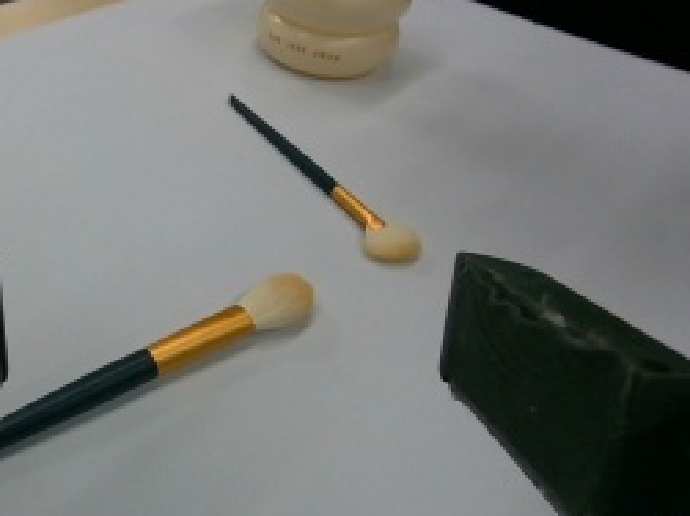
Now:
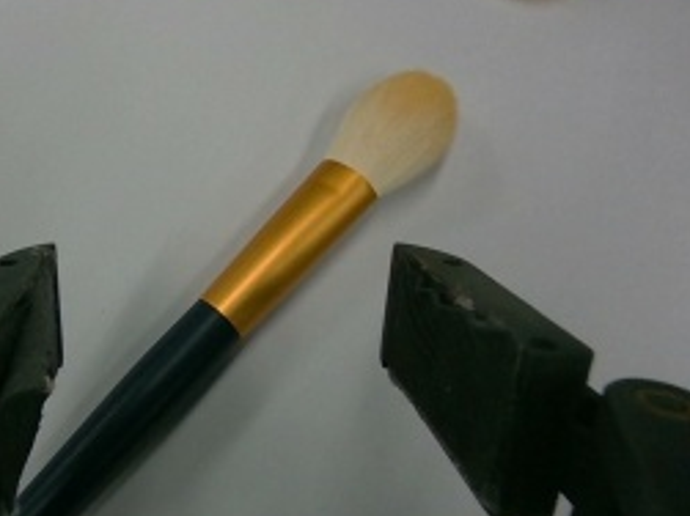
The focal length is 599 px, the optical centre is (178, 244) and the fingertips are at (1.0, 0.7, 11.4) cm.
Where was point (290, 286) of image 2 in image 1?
[195, 358]
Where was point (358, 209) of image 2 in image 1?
[244, 330]
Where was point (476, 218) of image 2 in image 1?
[322, 358]
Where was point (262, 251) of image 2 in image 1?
[185, 333]
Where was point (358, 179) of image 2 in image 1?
[247, 315]
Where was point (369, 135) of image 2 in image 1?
[256, 295]
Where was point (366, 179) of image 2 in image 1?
[251, 316]
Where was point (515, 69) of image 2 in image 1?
[361, 294]
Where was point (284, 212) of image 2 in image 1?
[202, 322]
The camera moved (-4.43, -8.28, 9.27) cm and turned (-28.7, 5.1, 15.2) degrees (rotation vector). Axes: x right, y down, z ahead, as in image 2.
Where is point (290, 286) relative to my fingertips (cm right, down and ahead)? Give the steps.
In image 1: (195, 358)
Lens distortion: small
With the camera's turn undone = (195, 358) rotated by (28.7, -5.1, -15.2) degrees = (130, 52)
Shift in y = 52 − 286 = -234 px
Pixels from centre = 52 − 244 = -192 px
Depth = (focal length × move down − pixels from centre × move ahead) / shift = (599 × (-8.28) − (-192) × 9.27) / (-234) = (-4959.72 − (-1779.84)) / (-234) = -3179.88 / (-234) = 13.6 cm
Right of the camera = (x − centre x) × depth / focal length = (290 − 178) × 13.6 / 599 = 2.5 cm
Down from the camera = (y − centre y) × depth / focal length = (286 − 244) × 13.6 / 599 = 1.0 cm
From the fingertips = (right, down, depth) − fingertips = (2.5, 1.0, 13.6) − (1.0, 0.7, 11.4) = (1.5, 0.3, 2.2) cm
Between the fingers? no
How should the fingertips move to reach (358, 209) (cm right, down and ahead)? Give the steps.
In image 1: (244, 330)
Lens distortion: small
With the camera's turn undone = (244, 330) rotated by (28.7, -5.1, -15.2) degrees = (172, 9)
Shift in y = 9 − 209 = -200 px
Pixels from centre = 9 − 244 = -235 px
Depth = (focal length × move down − pixels from centre × move ahead) / shift = (599 × (-8.28) − (-235) × 9.27) / (-200) = (-4959.72 − (-2178.45)) / (-200) = -2781.27 / (-200) = 13.9 cm
Right of the camera = (x − centre x) × depth / focal length = (358 − 178) × 13.9 / 599 = 4.2 cm
Down from the camera = (y − centre y) × depth / focal length = (209 − 244) × 13.9 / 599 = -0.8 cm
From the fingertips = (right, down, depth) − fingertips = (4.2, -0.8, 13.9) − (1.0, 0.7, 11.4) = (3.2, -1.5, 2.5) cm
Between the fingers? no
